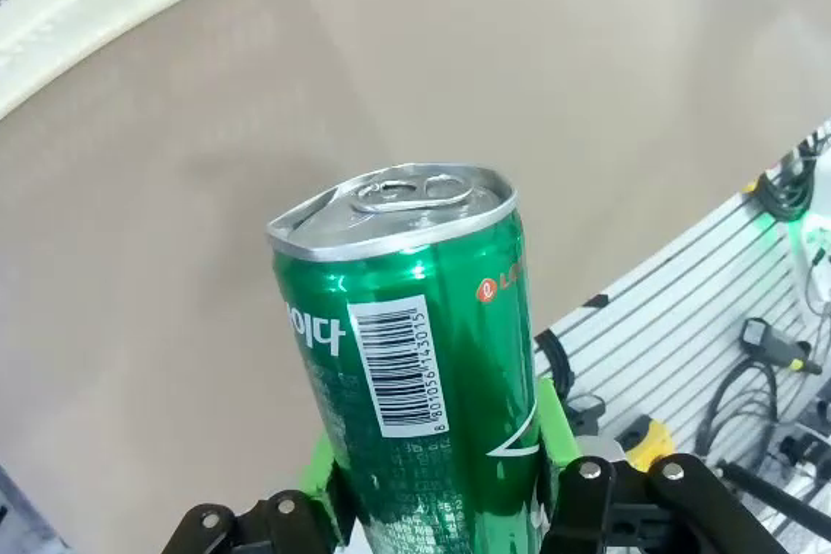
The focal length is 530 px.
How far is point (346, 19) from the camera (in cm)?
34.3
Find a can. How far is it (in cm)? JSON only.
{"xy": [413, 417], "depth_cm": 10.2}
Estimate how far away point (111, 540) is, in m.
0.319
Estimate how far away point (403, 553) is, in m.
0.118
